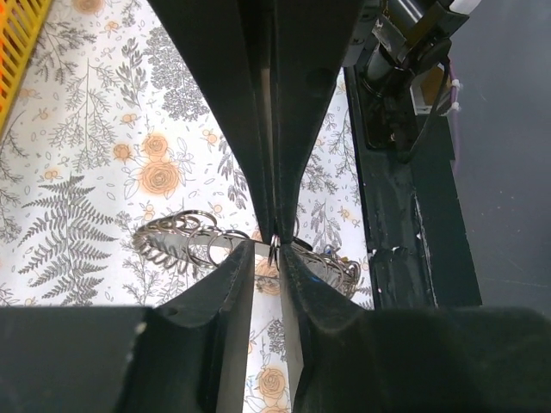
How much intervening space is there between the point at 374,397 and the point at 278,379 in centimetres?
34.0

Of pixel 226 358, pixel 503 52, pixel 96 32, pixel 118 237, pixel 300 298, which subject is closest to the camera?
pixel 226 358

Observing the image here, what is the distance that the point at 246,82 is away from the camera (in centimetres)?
9.4

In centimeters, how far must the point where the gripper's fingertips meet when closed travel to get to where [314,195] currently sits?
25.7

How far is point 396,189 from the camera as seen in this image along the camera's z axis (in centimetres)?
40.9

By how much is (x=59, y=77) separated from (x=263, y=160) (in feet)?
1.39

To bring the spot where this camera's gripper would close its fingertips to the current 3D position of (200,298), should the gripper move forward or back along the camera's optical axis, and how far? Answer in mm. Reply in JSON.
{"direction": "back", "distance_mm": 64}

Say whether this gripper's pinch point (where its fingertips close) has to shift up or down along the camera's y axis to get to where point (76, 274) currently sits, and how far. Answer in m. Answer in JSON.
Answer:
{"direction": "down", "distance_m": 0.050}

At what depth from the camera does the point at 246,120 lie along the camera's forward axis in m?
0.10

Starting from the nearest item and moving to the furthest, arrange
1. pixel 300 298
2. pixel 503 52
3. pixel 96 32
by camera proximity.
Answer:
1. pixel 300 298
2. pixel 96 32
3. pixel 503 52

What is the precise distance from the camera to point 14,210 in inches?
14.34

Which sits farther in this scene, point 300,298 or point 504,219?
point 504,219

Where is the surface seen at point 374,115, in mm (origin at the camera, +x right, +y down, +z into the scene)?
(135, -120, 431)

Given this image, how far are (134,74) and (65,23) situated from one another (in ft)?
0.40

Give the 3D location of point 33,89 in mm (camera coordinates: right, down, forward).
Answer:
(-289, -147, 409)

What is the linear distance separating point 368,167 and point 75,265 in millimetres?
351

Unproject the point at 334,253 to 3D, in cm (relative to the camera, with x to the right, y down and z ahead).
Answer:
(7.3, 4.9, 37.7)

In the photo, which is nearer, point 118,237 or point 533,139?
point 118,237

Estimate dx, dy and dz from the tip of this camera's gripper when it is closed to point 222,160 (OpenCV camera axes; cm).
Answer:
(-5.3, -7.6, 25.2)

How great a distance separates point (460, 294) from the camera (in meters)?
0.38

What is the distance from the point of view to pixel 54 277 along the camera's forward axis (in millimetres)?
347

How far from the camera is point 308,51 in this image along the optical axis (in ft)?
0.28

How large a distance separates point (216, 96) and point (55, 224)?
34.5 cm

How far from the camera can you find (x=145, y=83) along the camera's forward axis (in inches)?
16.69

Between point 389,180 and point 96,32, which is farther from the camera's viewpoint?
point 96,32

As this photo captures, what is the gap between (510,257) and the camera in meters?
0.40

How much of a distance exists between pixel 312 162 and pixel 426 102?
7.22 inches
